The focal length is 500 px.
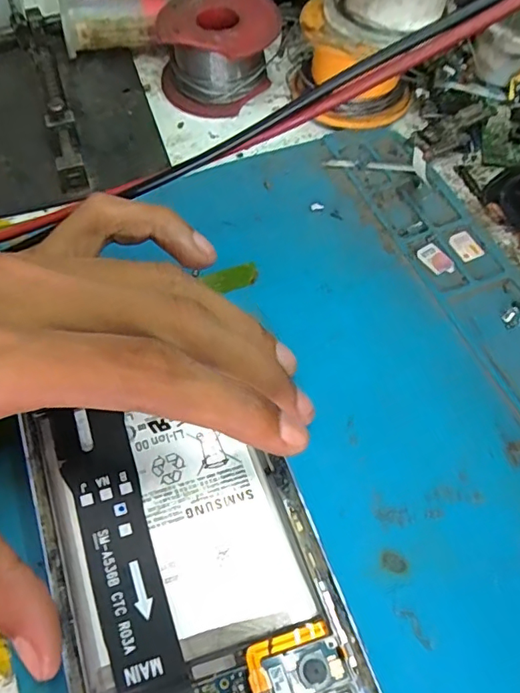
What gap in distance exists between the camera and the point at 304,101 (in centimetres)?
15.6

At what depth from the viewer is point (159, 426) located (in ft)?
0.482

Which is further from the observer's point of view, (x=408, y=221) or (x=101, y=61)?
(x=101, y=61)

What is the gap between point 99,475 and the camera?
13.5 centimetres

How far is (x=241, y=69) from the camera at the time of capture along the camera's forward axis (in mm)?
234

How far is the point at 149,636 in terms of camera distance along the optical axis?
11.4 centimetres

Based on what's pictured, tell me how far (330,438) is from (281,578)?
4.7 centimetres

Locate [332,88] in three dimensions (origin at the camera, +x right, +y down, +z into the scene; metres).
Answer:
(0.019, -0.069, 0.154)

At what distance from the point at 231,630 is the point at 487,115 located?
0.747ft

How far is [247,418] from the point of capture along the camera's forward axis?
0.116 m

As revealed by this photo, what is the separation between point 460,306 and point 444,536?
0.085 m

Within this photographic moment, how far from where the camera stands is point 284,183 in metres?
0.217

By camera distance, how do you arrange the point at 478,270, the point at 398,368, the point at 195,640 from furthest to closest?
the point at 478,270
the point at 398,368
the point at 195,640

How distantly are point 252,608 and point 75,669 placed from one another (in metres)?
0.047

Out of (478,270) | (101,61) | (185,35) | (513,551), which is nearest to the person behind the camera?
(513,551)

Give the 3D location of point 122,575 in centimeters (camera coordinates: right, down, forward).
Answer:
(-3.6, 5.9, 12.0)

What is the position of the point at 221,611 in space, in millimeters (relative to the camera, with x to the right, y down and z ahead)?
(-10, 68, 120)

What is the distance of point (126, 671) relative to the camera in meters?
0.110

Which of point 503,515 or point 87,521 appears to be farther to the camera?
point 503,515

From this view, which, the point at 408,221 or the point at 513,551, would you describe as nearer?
the point at 513,551

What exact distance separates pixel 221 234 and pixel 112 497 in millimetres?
110

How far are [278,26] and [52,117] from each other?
102mm

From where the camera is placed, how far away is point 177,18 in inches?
9.14
